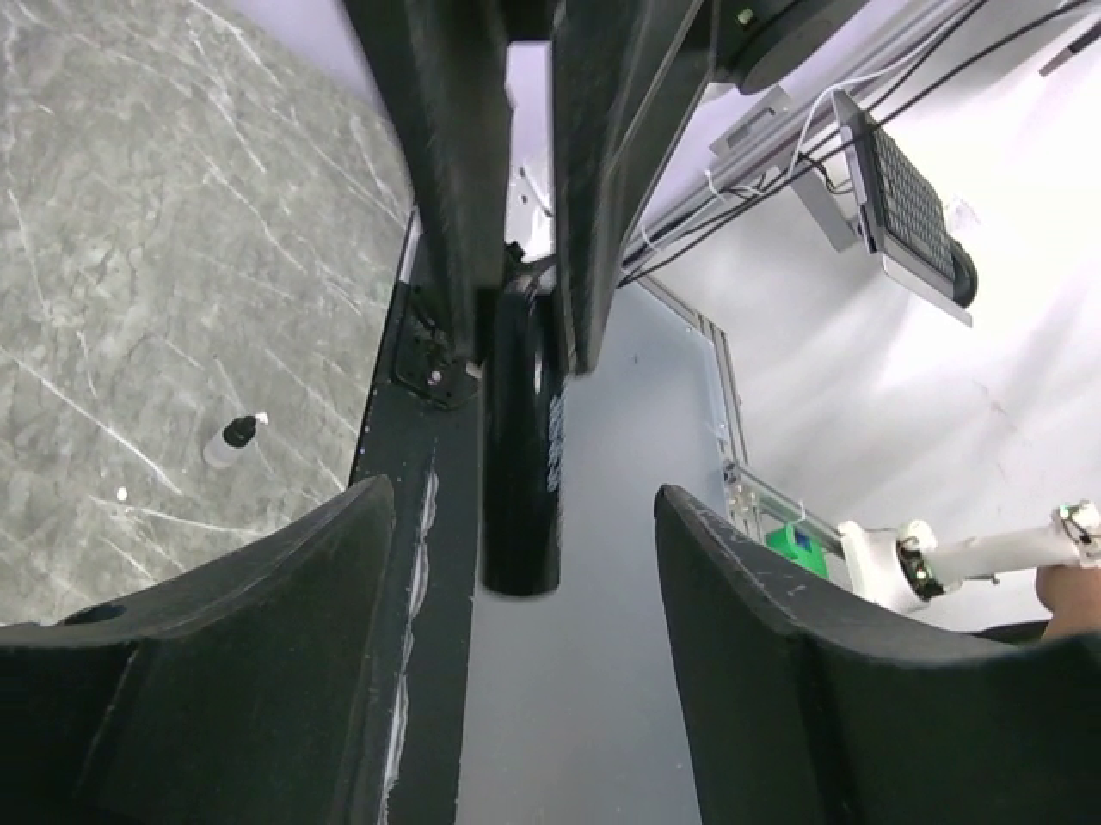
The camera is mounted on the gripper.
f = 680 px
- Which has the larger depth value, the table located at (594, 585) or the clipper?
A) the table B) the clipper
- A
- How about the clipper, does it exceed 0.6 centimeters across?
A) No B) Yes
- B
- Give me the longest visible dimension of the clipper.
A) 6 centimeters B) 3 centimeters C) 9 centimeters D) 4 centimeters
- A
